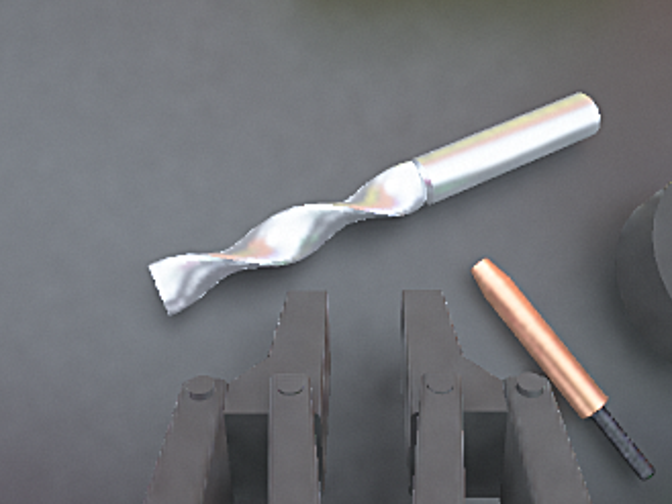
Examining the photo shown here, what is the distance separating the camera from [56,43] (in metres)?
0.195

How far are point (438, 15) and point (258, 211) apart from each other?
80 millimetres

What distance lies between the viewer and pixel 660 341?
0.186 metres

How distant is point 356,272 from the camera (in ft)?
0.611

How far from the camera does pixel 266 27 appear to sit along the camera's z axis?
0.674ft

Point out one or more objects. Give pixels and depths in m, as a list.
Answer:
- plug (556, 360): 0.178 m

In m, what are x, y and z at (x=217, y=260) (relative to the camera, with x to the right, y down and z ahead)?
(-0.026, 0.001, 0.170)

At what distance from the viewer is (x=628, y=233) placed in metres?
0.194

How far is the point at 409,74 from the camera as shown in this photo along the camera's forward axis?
20.7cm

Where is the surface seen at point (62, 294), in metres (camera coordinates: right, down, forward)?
(-0.060, 0.009, 0.175)

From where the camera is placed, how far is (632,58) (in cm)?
22.0

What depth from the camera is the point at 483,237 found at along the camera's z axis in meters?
0.194
